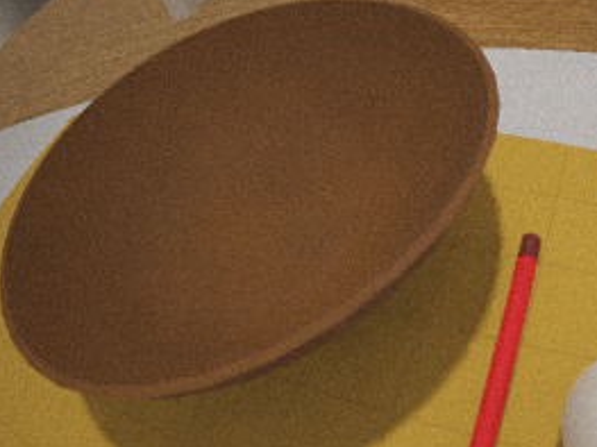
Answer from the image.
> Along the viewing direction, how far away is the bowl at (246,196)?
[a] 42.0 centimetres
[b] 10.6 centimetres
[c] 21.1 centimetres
c
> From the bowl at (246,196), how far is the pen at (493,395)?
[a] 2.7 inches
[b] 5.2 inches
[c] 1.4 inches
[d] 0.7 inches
b
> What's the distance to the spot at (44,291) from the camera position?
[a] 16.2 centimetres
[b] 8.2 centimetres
a
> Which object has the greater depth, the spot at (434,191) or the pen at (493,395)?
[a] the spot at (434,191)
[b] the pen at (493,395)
a
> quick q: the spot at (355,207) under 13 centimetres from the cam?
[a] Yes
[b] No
b
